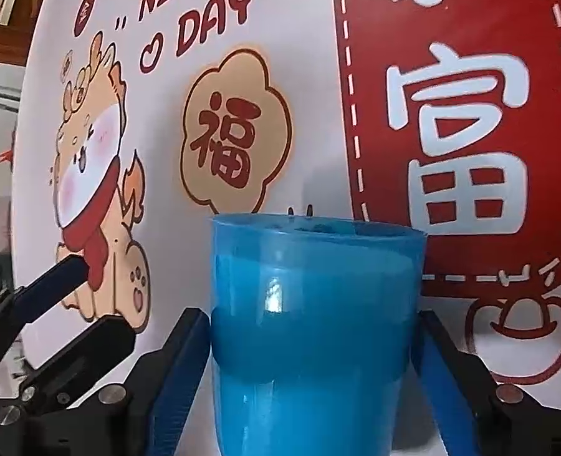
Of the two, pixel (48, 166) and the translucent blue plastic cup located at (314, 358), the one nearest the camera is the translucent blue plastic cup located at (314, 358).
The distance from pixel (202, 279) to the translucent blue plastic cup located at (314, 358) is thirteen centimetres.
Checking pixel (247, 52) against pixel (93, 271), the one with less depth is pixel (247, 52).
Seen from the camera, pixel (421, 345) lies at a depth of eleven centimetres.
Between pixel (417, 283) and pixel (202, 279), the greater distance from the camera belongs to pixel (202, 279).
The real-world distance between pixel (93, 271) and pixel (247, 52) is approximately twenty-three centimetres.
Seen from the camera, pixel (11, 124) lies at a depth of one hundred thirty centimetres.
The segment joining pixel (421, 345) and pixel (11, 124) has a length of one hundred seventy-five centimetres.
